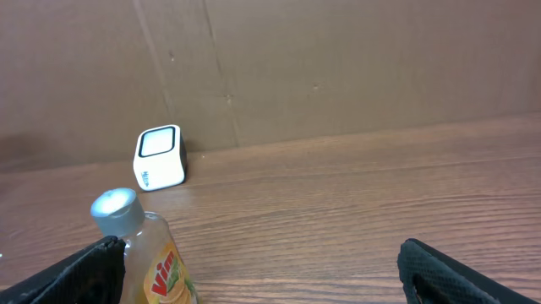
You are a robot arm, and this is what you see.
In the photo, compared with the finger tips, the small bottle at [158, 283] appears lower.
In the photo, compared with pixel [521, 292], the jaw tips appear higher.
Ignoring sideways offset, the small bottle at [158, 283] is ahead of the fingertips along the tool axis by 7.7 cm.
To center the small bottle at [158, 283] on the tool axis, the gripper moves 8.5 cm left and 11.0 cm down.
